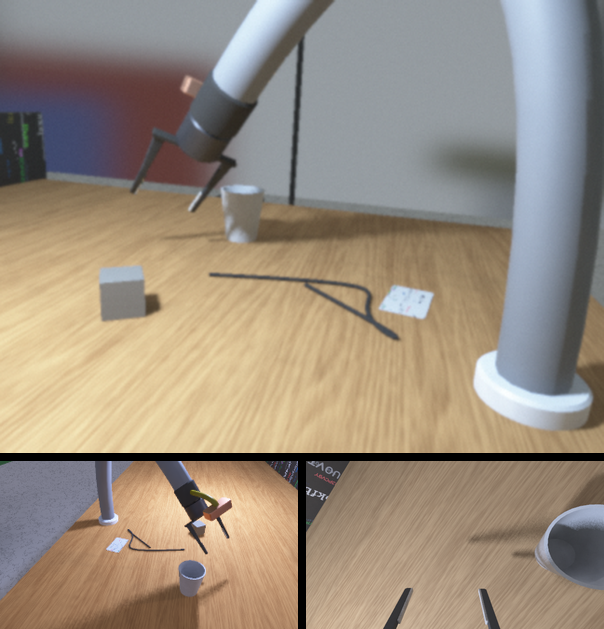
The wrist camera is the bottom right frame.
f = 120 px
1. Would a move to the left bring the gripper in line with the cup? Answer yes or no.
no
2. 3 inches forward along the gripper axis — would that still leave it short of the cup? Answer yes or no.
no
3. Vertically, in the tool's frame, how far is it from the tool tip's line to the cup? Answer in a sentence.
Moving 1.5 inches up aligns it.
